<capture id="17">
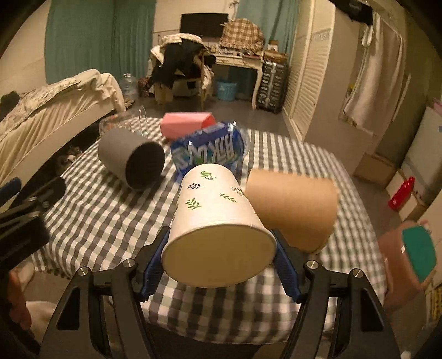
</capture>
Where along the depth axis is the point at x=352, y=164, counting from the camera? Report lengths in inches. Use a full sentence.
Along the camera's viewing axis, the point at x=352, y=164 is 46.2 inches out.
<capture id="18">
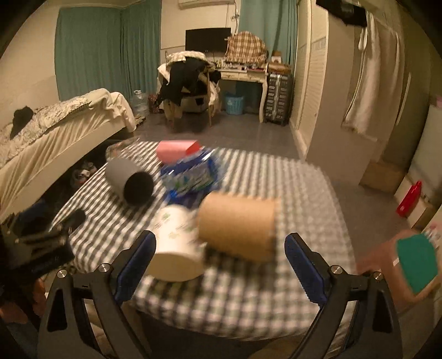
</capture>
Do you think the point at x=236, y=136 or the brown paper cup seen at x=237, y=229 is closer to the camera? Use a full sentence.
Of the brown paper cup seen at x=237, y=229 and the point at x=236, y=136, the one nearer the lens is the brown paper cup seen at x=237, y=229.
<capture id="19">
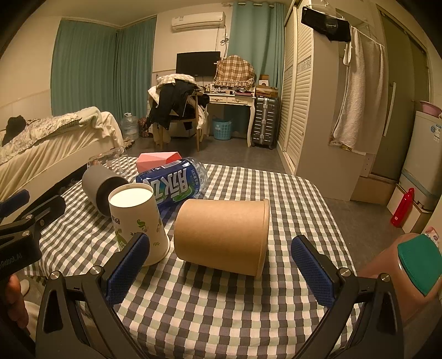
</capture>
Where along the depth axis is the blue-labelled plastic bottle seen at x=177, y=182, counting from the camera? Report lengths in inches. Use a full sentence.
From the viewpoint of this photo, the blue-labelled plastic bottle seen at x=177, y=182 is 10.1 inches away.
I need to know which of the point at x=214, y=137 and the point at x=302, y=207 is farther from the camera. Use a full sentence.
Looking at the point at x=214, y=137 and the point at x=302, y=207, the one further back is the point at x=214, y=137.
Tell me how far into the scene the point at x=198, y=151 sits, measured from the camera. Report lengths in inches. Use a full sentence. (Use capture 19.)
From the look of it, the point at x=198, y=151 is 80.2 inches from the camera.
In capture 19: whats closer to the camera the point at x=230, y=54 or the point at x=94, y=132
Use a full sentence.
Of the point at x=230, y=54 and the point at x=94, y=132, the shallower in depth is the point at x=94, y=132.
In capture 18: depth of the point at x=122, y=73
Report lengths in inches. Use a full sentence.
The z-distance from the camera to the point at x=122, y=73 is 98.5 inches.
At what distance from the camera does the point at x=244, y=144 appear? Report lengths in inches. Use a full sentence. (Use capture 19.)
From where the picture was taken, the point at x=244, y=144 is about 94.1 inches away.
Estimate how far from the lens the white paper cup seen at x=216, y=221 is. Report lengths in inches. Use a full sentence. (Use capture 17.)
Relative to the camera, the white paper cup seen at x=216, y=221 sits at a depth of 3.1 inches.
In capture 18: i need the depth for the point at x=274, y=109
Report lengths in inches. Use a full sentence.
Measured from the camera, the point at x=274, y=109 is 80.4 inches away.
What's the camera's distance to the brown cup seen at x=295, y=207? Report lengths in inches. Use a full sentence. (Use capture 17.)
The distance from the camera to the brown cup seen at x=295, y=207 is 5.4 inches.
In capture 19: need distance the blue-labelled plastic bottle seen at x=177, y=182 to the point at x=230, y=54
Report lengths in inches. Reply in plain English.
Straight-line distance, the blue-labelled plastic bottle seen at x=177, y=182 to the point at x=230, y=54: 108.2 inches.
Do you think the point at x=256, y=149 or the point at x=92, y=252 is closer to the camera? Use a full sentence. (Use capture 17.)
Between the point at x=256, y=149 and the point at x=92, y=252, the one more in the foreground is the point at x=92, y=252.
